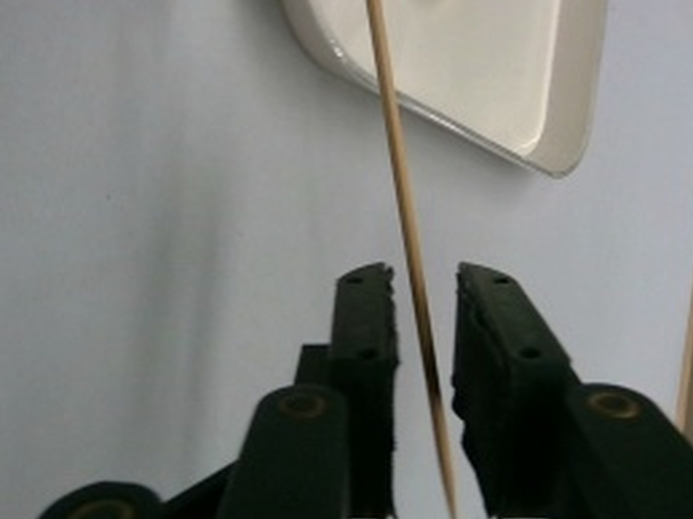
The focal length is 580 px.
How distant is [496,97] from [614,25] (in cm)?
11.8

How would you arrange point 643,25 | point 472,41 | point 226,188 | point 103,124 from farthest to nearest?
point 643,25, point 472,41, point 226,188, point 103,124

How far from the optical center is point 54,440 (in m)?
0.116

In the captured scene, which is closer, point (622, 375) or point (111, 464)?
point (111, 464)

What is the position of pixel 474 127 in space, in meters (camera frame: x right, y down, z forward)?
(0.045, -0.046, 0.203)

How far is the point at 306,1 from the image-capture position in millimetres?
134

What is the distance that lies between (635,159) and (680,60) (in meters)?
0.093

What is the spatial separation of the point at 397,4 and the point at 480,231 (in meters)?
0.084

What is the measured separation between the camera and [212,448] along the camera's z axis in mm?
141

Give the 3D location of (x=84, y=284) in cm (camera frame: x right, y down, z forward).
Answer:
(-5.2, 0.5, 11.9)

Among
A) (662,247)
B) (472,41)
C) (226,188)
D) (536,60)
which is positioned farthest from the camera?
(662,247)

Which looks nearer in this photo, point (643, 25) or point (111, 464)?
point (111, 464)

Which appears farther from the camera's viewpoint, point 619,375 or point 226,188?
point 619,375

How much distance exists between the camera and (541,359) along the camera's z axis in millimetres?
74

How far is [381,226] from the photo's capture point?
178 mm

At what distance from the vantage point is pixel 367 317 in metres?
0.087

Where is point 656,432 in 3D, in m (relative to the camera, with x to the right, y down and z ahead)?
(0.034, 0.019, 0.062)

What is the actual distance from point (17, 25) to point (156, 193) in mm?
39

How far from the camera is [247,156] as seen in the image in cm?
14.5

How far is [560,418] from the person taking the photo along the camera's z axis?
0.070m

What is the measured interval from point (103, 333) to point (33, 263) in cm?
1.9

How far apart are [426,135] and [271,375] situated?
9.3cm

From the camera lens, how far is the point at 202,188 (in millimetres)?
136
